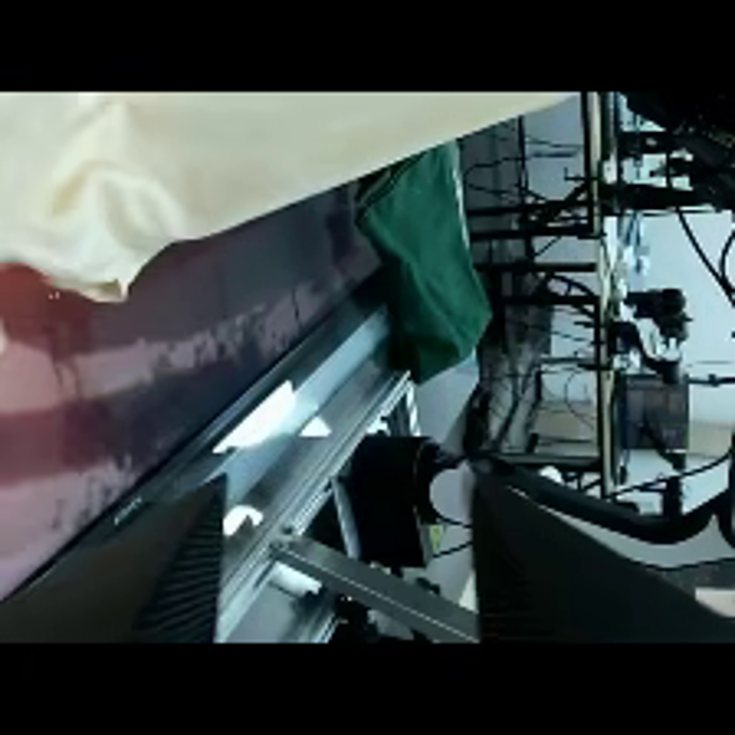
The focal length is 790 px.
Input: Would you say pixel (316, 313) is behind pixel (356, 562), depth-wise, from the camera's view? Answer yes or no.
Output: yes
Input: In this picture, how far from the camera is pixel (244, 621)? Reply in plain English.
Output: 66.1 cm.
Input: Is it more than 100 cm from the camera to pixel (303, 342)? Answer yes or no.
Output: no
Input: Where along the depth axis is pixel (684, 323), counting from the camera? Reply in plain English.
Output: I'd say 277.1 cm.
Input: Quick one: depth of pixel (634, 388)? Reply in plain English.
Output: 297.8 cm from the camera.
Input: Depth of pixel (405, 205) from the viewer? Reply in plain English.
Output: Roughly 89.0 cm.
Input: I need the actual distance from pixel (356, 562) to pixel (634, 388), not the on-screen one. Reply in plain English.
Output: About 257.2 cm apart.
